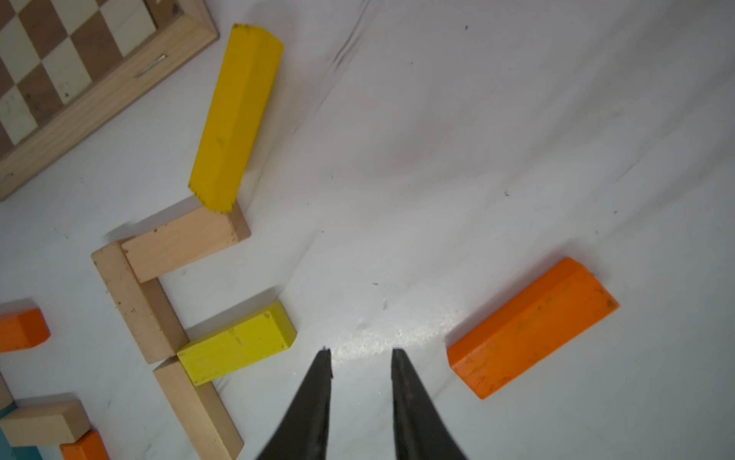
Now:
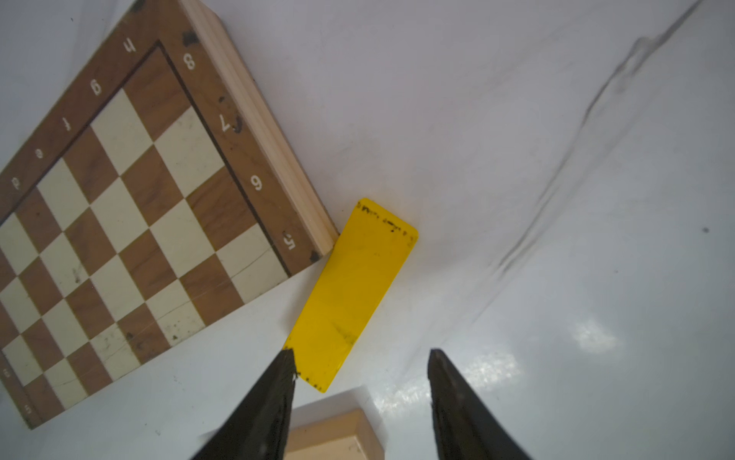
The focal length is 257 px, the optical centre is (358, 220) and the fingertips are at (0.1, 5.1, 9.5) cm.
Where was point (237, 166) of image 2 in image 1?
out of view
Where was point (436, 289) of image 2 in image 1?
[291, 81]
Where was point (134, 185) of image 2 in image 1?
out of view
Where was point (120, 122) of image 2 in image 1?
out of view
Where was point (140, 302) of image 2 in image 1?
[37, 62]
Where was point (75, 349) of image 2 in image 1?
out of view
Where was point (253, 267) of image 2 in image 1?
[129, 21]
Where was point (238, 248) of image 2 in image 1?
[117, 3]
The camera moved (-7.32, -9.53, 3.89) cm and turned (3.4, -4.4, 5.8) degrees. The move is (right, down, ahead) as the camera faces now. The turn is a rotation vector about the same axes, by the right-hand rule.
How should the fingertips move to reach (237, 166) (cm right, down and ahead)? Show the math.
Match in image 1: out of view, so can't triangulate
Depth by eye: about 10.4 cm
Right of the camera: about -4.9 cm
Down from the camera: about -2.0 cm
Offset = (right, down, depth) - fingertips = (-4.9, -2.0, 10.4) - (0.1, 5.1, 9.5) = (-5.0, -7.1, 0.9) cm
Would closing now pinch that exact spot? no
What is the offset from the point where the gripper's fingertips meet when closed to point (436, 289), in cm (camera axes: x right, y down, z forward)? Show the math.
Match in image 1: (291, 81)
Lens distortion: small, but non-square pixels can throw off triangulation
Depth by eye: about 12.3 cm
Right of the camera: about 3.7 cm
Down from the camera: about 3.1 cm
Offset = (right, down, depth) - fingertips = (3.7, 3.1, 12.3) - (0.1, 5.1, 9.5) = (3.6, -2.0, 2.8) cm
Would closing now pinch that exact spot? no
